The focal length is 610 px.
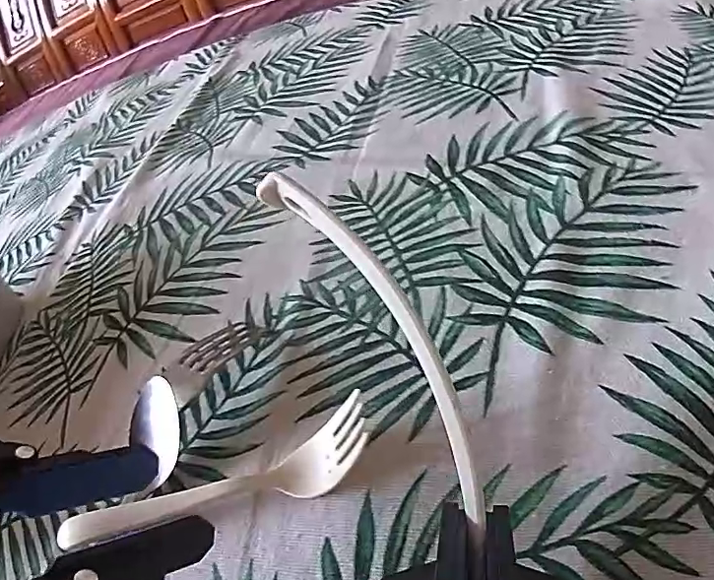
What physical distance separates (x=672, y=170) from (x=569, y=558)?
18.8cm

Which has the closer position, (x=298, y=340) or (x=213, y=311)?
(x=298, y=340)

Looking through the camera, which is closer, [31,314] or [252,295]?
[252,295]

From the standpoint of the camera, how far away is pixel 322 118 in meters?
0.395

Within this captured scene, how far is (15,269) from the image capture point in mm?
432

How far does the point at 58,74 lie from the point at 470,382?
5.447 feet

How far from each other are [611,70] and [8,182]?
24.52 inches

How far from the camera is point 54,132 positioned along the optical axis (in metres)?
0.667

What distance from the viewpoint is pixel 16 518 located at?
0.249 metres

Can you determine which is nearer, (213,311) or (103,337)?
(213,311)

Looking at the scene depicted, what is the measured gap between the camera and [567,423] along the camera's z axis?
0.606ft

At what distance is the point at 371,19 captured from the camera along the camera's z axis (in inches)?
20.10

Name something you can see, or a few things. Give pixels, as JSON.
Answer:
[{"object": "long white curved utensil", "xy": [399, 303]}]

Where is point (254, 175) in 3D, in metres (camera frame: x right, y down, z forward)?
(-0.064, -0.071, 0.369)

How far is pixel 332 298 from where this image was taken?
0.266m

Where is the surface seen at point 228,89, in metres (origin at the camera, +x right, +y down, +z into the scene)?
(-0.116, -0.175, 0.503)

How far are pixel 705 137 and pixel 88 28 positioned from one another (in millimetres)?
1537

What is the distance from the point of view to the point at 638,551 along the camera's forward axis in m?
0.147
